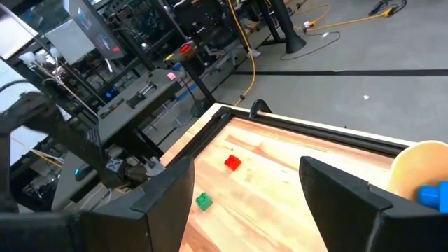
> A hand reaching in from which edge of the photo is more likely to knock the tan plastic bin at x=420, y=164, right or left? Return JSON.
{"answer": "right"}
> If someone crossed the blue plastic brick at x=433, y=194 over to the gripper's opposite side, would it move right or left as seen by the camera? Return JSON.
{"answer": "left"}
